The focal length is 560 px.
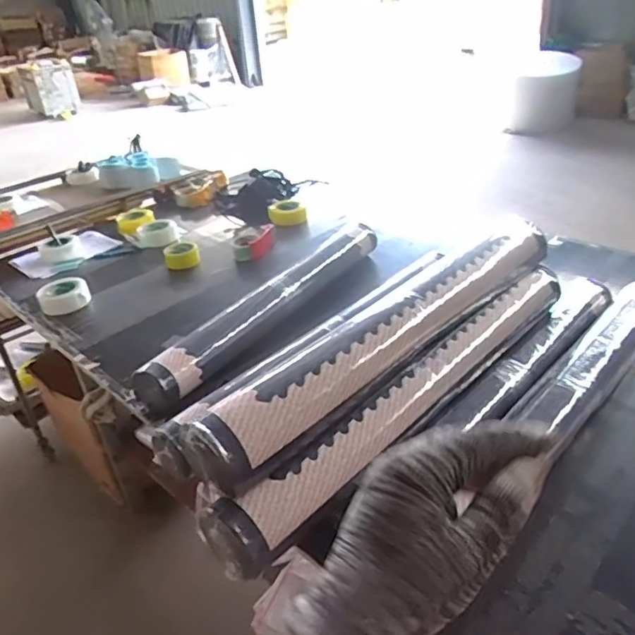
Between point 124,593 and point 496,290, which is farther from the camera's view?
point 124,593

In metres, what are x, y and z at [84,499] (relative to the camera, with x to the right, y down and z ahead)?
(-0.967, 0.756, 2.305)

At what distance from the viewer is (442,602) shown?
24.7 centimetres

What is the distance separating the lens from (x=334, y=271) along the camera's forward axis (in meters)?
1.48

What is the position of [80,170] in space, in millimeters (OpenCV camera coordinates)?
(-1094, -680, 2569)

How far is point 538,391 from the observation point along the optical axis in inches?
35.95

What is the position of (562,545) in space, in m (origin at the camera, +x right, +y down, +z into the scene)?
(0.339, 0.315, 0.768)

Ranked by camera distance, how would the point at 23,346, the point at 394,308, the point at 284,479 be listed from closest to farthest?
the point at 284,479, the point at 394,308, the point at 23,346

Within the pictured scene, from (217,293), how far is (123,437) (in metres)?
0.65

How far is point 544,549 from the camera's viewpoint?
763 millimetres

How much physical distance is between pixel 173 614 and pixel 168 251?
109.5 centimetres

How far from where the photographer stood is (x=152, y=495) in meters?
1.97

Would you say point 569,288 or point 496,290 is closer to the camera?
point 496,290

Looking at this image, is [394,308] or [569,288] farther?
[569,288]

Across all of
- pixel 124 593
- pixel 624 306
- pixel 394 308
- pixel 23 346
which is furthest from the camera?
pixel 23 346

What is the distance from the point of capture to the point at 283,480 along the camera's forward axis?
2.262ft

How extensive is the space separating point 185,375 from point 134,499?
1.15 metres

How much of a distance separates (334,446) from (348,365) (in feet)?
0.37

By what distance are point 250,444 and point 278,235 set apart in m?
1.26

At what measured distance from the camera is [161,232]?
1.94 metres

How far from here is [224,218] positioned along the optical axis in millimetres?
2157

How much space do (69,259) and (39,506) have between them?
1049mm

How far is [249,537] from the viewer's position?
0.64m
